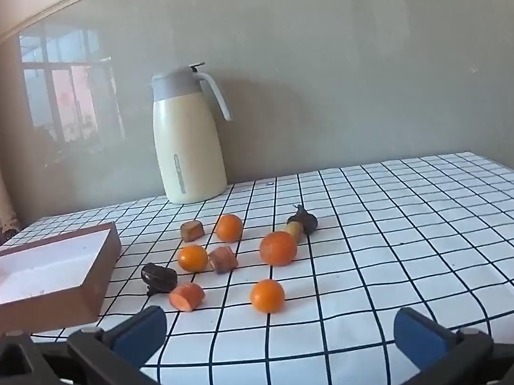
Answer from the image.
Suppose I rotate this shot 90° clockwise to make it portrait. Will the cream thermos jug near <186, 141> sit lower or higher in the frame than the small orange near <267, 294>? higher
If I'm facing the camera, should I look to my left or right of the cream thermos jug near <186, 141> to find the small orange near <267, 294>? left
